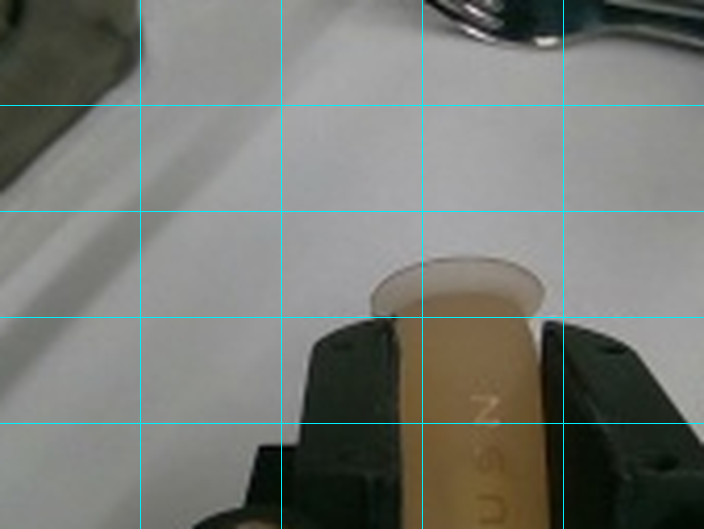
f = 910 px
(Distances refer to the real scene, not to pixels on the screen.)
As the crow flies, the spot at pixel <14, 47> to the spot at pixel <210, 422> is 7.4 cm.
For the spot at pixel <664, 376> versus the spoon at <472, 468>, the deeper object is the spot at pixel <664, 376>.
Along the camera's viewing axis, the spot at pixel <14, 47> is 16.4 cm out.
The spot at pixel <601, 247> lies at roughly 18.9 cm from the camera.
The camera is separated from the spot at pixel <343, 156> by 19.6 cm.
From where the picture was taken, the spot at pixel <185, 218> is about 18.3 cm away.
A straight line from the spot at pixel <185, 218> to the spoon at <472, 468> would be 10.7 cm long.
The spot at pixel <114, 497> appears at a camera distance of 15.0 cm.
